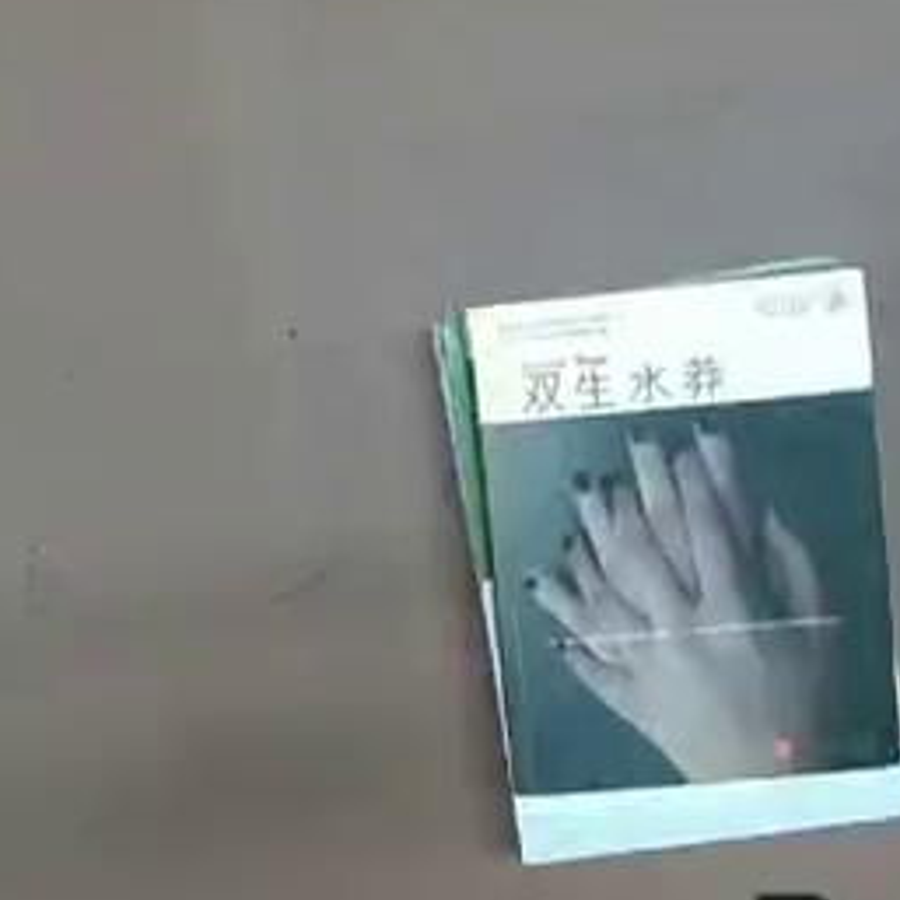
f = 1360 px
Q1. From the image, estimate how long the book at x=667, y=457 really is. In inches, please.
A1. 9.4 inches or so.

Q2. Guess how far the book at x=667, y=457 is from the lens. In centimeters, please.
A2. It's roughly 57.1 centimeters from the lens.

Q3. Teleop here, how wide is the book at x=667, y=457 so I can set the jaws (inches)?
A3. Around 6.7 inches across.

